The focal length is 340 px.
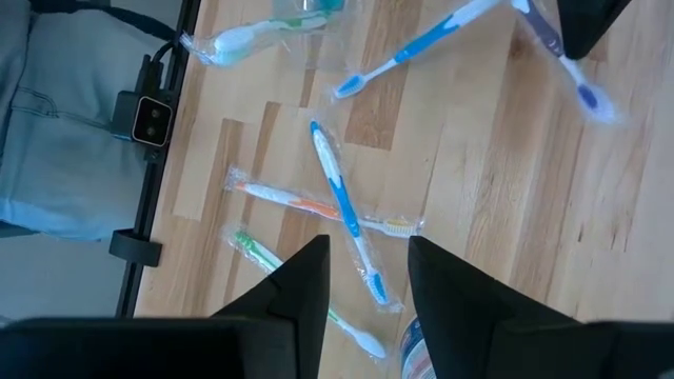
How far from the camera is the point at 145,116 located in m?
0.325

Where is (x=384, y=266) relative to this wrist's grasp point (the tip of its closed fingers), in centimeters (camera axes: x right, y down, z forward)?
(3.6, 5.4, 21.9)

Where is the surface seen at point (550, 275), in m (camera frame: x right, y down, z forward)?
(0.192, 0.076, 0.306)

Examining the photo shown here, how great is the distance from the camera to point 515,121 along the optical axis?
0.314m

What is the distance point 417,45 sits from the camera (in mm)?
322

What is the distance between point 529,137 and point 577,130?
1.64 inches

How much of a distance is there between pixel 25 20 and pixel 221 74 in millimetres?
545

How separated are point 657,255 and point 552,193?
0.325 feet

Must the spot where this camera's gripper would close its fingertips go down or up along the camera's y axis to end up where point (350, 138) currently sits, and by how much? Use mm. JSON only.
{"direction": "up", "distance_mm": 70}

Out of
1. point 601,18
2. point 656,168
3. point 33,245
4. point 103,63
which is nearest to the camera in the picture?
point 601,18

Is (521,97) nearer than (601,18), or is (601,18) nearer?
(601,18)

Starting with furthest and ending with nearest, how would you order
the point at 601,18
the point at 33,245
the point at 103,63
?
the point at 33,245 → the point at 103,63 → the point at 601,18

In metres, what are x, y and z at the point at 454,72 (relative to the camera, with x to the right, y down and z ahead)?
(0.112, -0.113, 0.323)

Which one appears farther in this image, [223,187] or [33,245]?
[33,245]

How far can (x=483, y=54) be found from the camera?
32.0 centimetres

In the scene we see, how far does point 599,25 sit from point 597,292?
0.220 meters

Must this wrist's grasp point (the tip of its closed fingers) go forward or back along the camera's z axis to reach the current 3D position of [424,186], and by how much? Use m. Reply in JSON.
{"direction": "forward", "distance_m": 0.216}

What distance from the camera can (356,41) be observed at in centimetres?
33.9

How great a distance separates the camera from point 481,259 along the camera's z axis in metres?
0.315

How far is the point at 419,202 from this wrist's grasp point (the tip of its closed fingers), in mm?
226

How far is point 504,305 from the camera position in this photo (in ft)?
0.204

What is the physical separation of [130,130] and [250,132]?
0.358ft

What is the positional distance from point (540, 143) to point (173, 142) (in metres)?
0.367

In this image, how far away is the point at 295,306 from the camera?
0.062m

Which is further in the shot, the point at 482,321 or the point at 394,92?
the point at 394,92

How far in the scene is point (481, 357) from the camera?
62 millimetres

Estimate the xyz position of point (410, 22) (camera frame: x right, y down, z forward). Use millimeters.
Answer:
(71, -164, 331)
